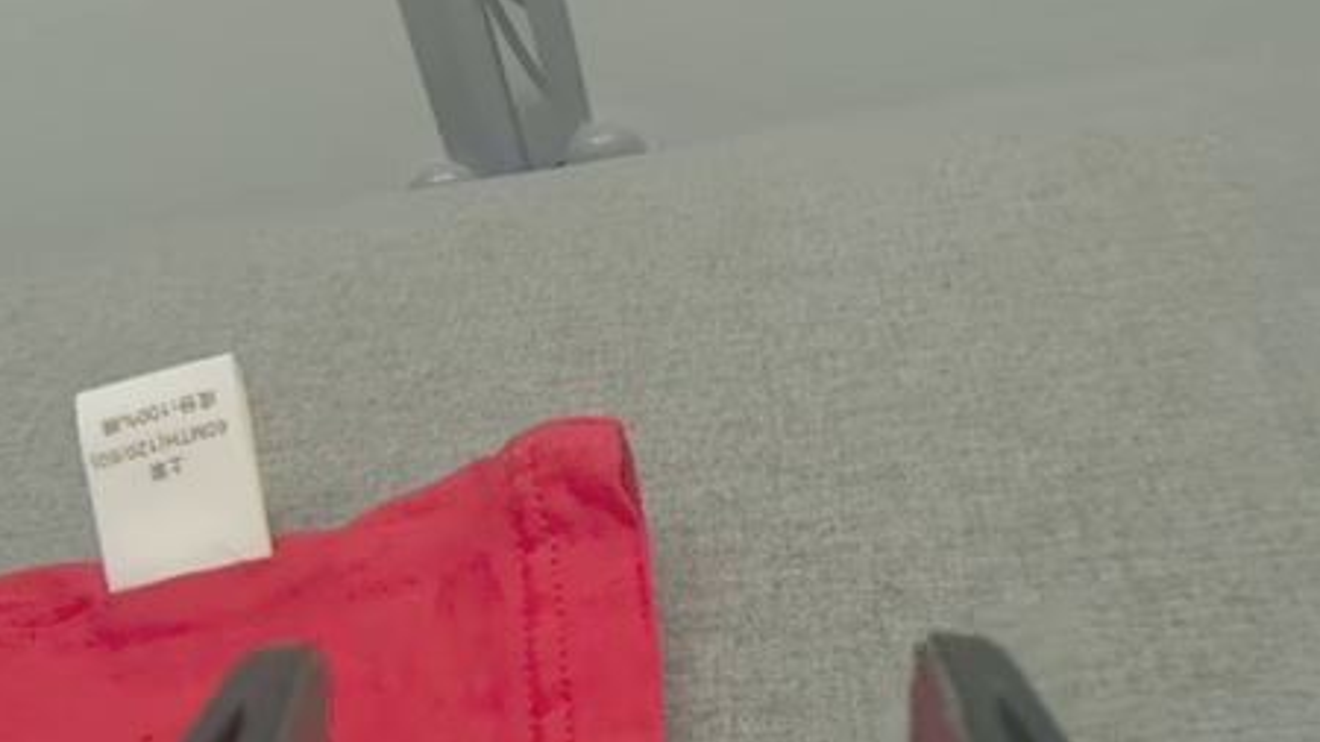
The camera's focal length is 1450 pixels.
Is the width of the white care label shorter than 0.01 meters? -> no
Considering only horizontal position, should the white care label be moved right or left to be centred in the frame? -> right
